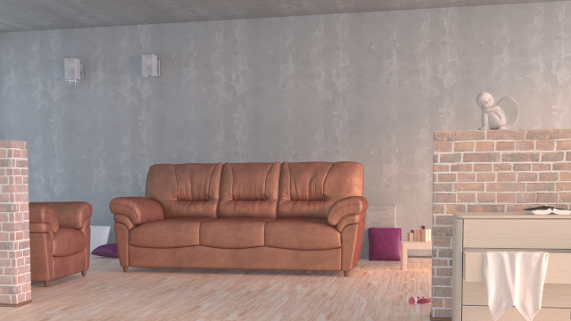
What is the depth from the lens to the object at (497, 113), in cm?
436.9
